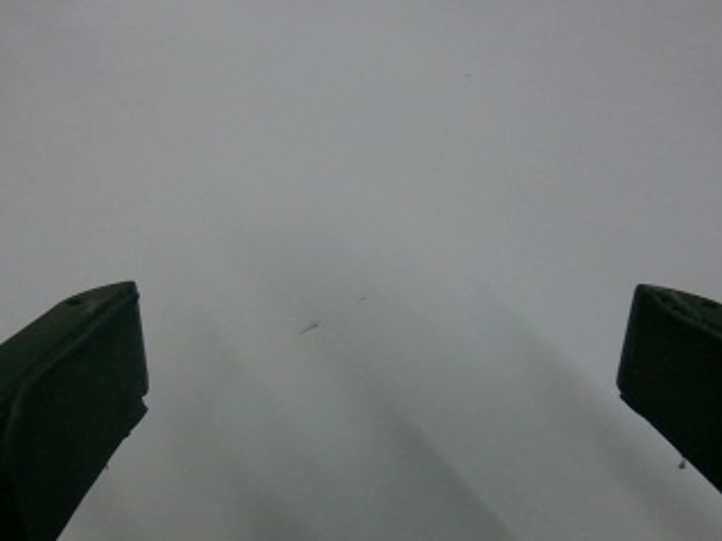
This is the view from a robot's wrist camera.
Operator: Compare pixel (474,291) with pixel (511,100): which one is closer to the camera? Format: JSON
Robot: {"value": "pixel (474,291)"}
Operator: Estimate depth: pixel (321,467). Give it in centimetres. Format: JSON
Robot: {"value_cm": 12.6}
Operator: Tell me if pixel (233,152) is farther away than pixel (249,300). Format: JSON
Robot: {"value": true}
